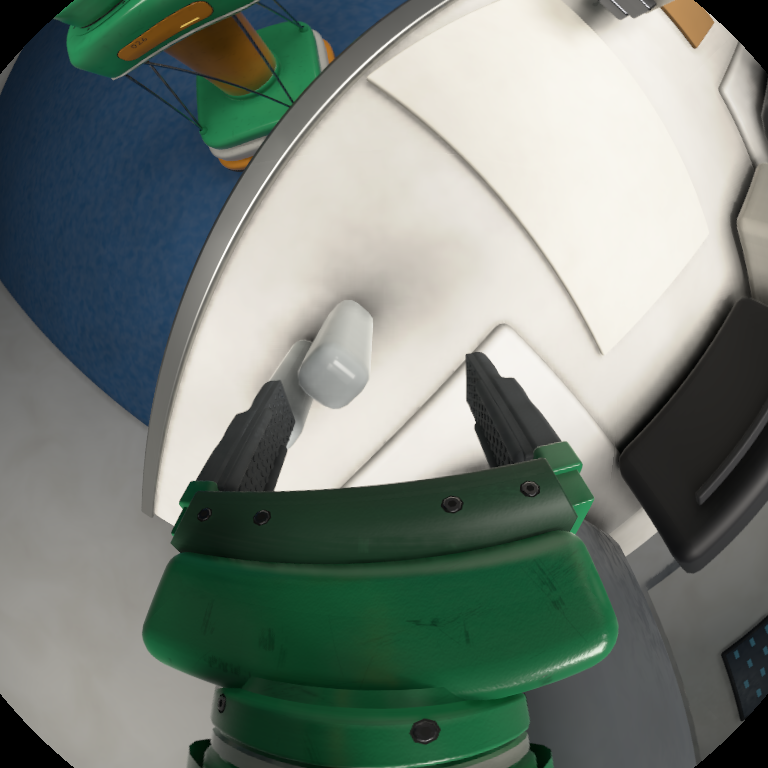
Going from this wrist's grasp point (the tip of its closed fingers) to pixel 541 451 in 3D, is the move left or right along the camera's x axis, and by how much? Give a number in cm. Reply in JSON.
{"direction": "right", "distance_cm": 5.0}

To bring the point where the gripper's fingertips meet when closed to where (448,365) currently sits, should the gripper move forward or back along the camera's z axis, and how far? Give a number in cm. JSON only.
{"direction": "forward", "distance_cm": 12.8}

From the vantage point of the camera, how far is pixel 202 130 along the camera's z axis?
0.510 meters

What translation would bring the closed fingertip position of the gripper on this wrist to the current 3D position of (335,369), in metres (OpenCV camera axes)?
(-0.020, -0.010, -0.003)

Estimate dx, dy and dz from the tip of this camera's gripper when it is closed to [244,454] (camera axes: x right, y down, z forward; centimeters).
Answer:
(-4.7, 2.3, -5.4)

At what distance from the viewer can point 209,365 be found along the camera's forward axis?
0.278 m

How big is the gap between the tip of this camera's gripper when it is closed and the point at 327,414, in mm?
166

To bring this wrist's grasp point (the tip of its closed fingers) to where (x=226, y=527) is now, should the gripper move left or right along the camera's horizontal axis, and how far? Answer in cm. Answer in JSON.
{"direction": "left", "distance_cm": 3.3}

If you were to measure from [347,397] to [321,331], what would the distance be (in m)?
0.055

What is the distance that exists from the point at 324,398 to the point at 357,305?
0.104 metres

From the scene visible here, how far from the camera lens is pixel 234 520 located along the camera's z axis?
0.060 metres

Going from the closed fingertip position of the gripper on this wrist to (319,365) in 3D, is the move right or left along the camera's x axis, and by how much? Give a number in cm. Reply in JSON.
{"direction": "left", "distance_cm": 2.8}

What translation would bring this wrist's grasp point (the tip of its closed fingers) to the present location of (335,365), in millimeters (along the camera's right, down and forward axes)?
(-20, -12, -4)

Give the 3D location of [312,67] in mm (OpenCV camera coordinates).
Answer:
(-193, -856, 457)

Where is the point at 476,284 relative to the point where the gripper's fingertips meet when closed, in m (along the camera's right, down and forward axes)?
(0.086, -0.091, 0.090)

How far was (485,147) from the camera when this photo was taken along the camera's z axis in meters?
0.177

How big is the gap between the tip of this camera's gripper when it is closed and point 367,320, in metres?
0.087

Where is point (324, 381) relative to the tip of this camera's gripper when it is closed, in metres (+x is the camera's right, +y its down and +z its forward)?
(-0.026, -0.004, -0.001)

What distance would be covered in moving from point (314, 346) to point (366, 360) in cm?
3.0

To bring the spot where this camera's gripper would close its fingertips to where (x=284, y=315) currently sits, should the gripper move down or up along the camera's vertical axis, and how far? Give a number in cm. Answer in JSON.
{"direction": "up", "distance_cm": 6.5}
